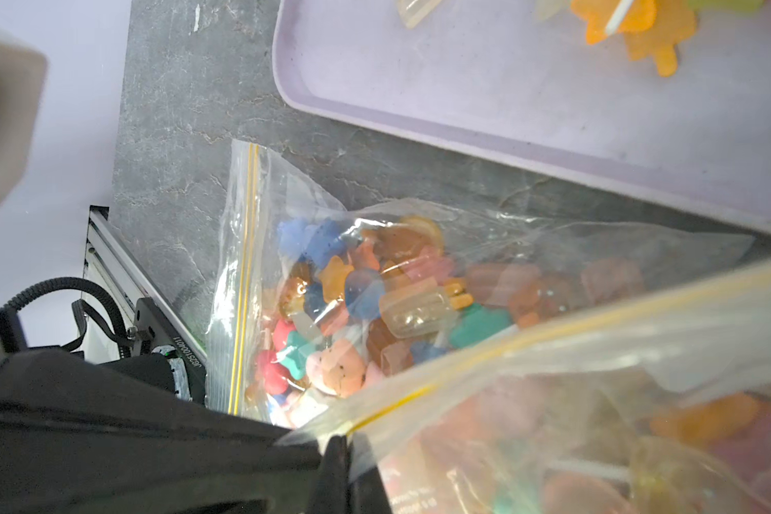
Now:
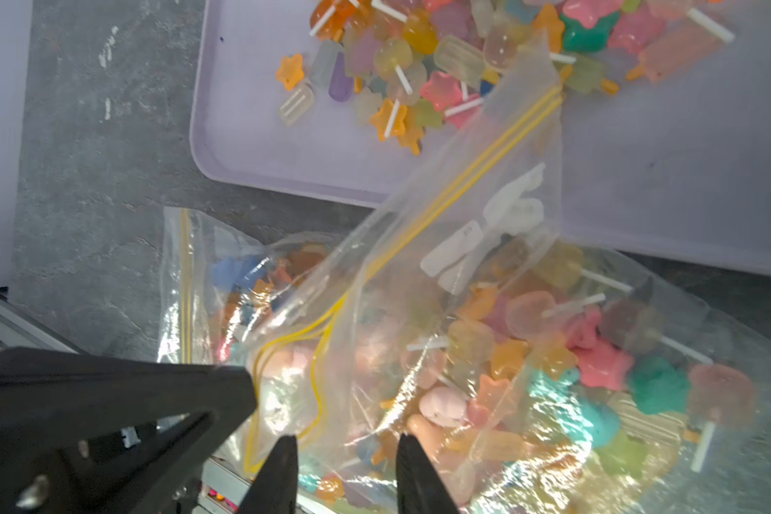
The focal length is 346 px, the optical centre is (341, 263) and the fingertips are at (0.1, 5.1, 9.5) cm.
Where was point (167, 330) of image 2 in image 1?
[223, 291]
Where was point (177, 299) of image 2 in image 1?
[236, 257]
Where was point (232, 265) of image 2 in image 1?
[303, 229]
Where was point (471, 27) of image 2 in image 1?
out of view
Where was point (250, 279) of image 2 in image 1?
[324, 252]
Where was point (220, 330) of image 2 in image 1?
[279, 306]
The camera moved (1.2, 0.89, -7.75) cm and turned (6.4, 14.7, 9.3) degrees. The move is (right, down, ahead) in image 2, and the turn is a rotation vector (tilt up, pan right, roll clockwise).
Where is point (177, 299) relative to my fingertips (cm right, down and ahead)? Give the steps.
In image 1: (236, 257)
Lens distortion: small
With the camera's turn undone = (236, 257) rotated by (-6.4, -14.7, -9.3) degrees = (131, 325)
Shift in x = 131 - 177 = -46 px
Pixels from centre = 131 - 341 = -210 px
Depth = (focal length · move right - pixels from centre · move ahead) / shift = (346 · 1.2 - (-210) · (-7.75)) / (-46) = (415.2 - 1627.5) / (-46) = -1212.3 / (-46) = 26.4 cm
Right of the camera ≈ -12.6 cm
Down from the camera ≈ 2.6 cm
From the fingertips = (right, down, depth) - fingertips = (-12.6, 2.6, 26.4) - (0.1, 5.1, 9.5) = (-12.7, -2.5, 16.9) cm
Would the fingertips close on that exact spot? no
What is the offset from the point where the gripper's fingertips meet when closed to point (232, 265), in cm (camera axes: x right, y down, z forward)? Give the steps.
In image 1: (303, 229)
Lens distortion: small
With the camera's turn undone = (303, 229) rotated by (-6.4, -14.7, -9.3) degrees = (207, 281)
Shift in x = 207 - 232 = -25 px
Pixels from centre = 207 - 341 = -134 px
Depth = (focal length · move right - pixels from centre · move ahead) / shift = (346 · 1.2 - (-134) · (-7.75)) / (-25) = (415.2 - 1038.5) / (-25) = -623.3 / (-25) = 24.9 cm
Right of the camera = (x - centre x) · depth / focal length = (232 - 341) · 24.9 / 346 = -7.8 cm
Down from the camera = (y - centre y) · depth / focal length = (265 - 263) · 24.9 / 346 = 0.1 cm
From the fingertips = (right, down, depth) - fingertips = (-7.8, 0.1, 24.9) - (0.1, 5.1, 9.5) = (-7.9, -5.0, 15.4) cm
Would the fingertips close on that exact spot? no
